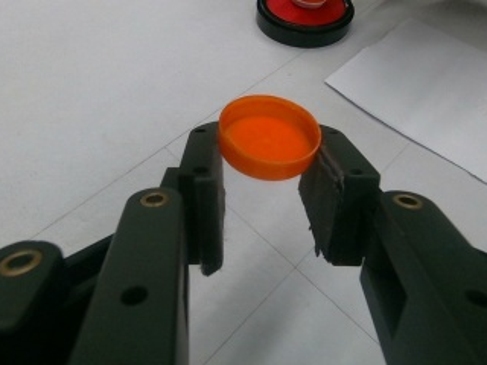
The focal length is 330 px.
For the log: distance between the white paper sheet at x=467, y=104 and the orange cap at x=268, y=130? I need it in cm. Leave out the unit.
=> 16.3
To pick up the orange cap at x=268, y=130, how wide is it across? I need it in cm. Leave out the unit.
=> 3.1
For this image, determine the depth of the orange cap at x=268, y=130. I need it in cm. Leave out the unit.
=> 10.7
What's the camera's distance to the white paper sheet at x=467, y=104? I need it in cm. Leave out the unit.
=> 20.0
